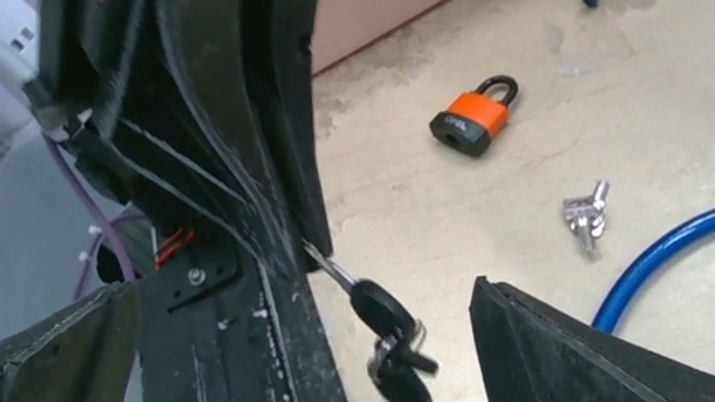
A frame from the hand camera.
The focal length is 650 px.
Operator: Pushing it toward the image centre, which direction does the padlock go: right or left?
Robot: Left
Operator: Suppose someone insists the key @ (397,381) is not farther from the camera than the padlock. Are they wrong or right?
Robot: Right
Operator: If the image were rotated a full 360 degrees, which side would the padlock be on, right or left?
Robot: Right
